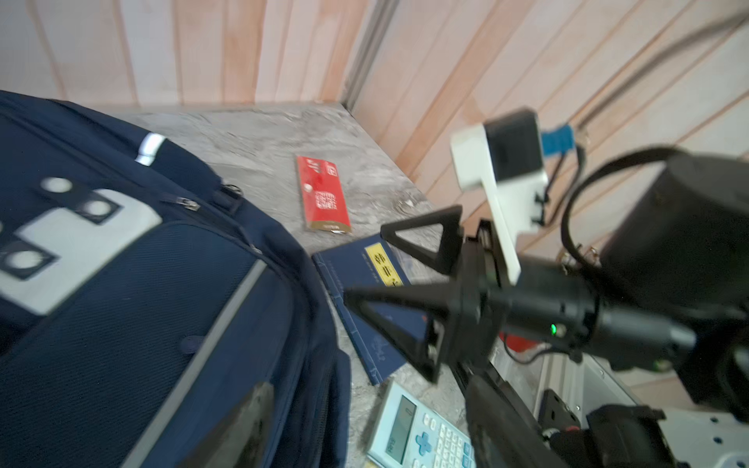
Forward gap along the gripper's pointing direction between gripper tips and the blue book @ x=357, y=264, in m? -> Close to 0.286 m.
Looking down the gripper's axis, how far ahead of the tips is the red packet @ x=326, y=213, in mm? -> 351 mm along the approach axis.
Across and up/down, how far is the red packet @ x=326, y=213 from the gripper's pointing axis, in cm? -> It's 6.4 cm left and 7.2 cm down in the gripper's frame.
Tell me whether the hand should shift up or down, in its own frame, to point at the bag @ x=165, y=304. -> In the tool frame, the vertical direction toward the bag @ x=165, y=304 is down.
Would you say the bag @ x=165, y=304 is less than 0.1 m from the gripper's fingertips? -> Nope
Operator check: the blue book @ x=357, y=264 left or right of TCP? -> From what I can see, left.
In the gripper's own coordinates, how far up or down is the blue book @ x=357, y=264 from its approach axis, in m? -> The up/down offset of the blue book @ x=357, y=264 from the tool axis, in the tool frame, is 0.125 m down.
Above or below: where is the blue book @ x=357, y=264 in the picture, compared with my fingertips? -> The blue book @ x=357, y=264 appears above the fingertips in the picture.
